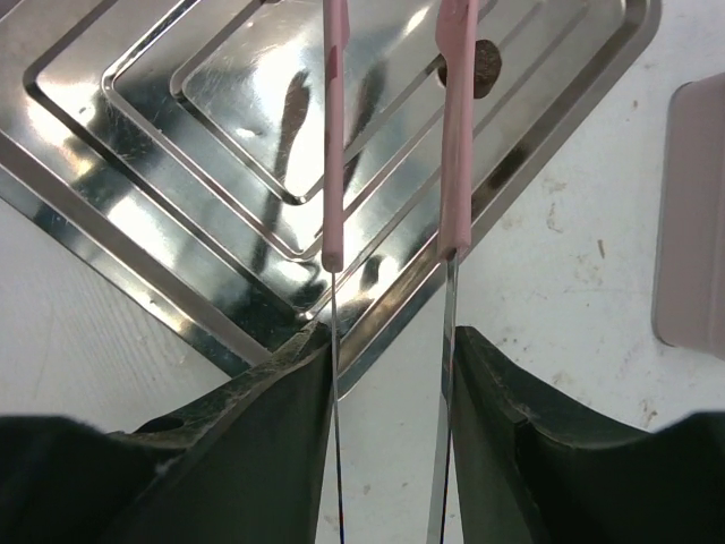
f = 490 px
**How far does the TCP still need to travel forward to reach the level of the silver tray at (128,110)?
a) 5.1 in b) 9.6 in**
a) 5.1 in

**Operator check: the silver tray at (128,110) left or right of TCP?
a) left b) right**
a) left

